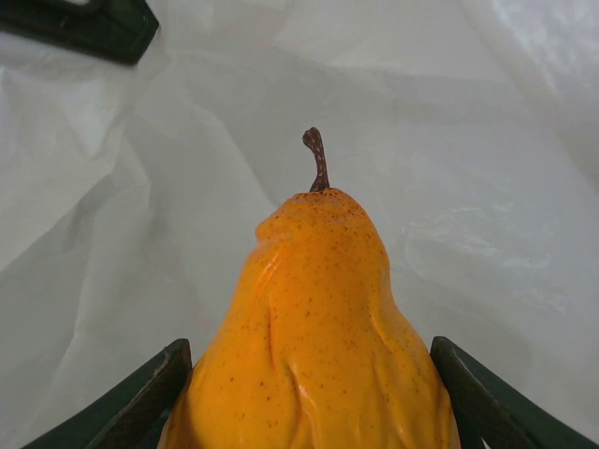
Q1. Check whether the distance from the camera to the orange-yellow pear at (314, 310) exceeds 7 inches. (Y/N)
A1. N

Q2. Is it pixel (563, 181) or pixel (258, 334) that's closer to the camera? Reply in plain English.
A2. That's pixel (258, 334).

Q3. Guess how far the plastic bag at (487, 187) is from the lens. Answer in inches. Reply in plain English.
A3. 11.5 inches, roughly.

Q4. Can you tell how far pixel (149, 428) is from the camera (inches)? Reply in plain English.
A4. 2.8 inches.

